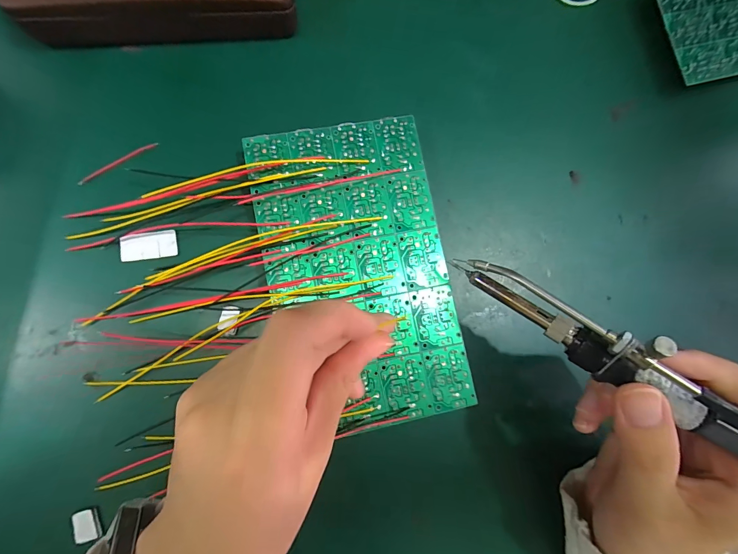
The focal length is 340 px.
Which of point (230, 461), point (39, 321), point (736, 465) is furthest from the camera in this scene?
point (39, 321)

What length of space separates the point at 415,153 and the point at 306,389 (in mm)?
154

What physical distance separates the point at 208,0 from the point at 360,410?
0.776 ft

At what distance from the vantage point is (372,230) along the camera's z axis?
196mm

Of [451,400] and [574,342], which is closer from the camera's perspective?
[574,342]

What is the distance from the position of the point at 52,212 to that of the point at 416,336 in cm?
21.5

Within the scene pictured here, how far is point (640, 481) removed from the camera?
0.441 ft

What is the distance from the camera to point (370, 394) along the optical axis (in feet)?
0.613

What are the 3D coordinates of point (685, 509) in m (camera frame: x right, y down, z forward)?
(0.127, 0.093, 0.135)

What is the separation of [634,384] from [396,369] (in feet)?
0.349

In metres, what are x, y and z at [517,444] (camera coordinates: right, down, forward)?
(0.090, 0.102, 0.206)

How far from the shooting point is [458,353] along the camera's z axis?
194 millimetres

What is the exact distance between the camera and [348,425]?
0.184 meters

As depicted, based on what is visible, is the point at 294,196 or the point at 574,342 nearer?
the point at 574,342

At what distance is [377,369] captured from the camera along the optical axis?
189 mm

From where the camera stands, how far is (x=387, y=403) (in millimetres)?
187

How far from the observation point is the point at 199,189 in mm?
183

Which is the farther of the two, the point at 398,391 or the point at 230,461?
the point at 398,391

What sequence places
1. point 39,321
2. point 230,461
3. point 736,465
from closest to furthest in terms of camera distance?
1. point 230,461
2. point 736,465
3. point 39,321

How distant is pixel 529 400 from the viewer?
210 mm

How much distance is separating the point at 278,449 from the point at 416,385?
10.4 centimetres

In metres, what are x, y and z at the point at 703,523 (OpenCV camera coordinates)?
(0.135, 0.099, 0.136)

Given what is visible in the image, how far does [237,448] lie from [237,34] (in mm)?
226
